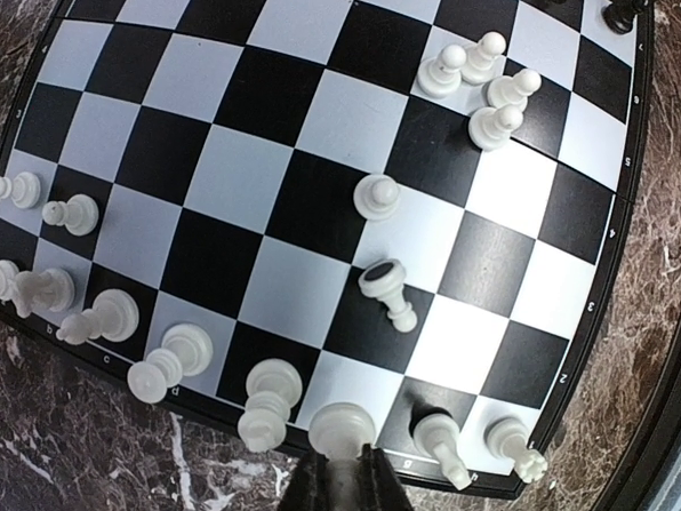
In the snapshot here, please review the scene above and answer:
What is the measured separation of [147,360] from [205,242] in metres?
0.046

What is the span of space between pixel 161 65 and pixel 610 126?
184 mm

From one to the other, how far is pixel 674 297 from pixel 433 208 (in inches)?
6.00

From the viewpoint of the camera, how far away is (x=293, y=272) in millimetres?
133

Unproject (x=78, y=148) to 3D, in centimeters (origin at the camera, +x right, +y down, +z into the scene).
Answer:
(-10.5, -4.3, 12.9)

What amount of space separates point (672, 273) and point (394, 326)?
158 millimetres

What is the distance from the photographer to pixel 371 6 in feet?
0.420

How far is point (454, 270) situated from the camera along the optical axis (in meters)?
0.135

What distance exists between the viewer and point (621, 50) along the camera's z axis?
0.431ft

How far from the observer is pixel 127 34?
0.127 metres

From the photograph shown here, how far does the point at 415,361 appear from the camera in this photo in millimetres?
136

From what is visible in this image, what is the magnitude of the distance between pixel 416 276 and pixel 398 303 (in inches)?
0.56

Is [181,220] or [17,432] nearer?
[181,220]

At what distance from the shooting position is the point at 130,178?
13.0 cm

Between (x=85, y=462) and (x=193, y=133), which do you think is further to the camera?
(x=85, y=462)

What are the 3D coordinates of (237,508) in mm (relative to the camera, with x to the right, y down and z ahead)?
(-49, 120, 156)

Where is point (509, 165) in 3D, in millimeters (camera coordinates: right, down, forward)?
(62, -33, 133)

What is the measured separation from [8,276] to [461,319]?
184 mm

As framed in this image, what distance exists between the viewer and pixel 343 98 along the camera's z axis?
5.12 inches

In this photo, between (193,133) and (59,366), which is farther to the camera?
(59,366)

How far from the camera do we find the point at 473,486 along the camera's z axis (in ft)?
0.462
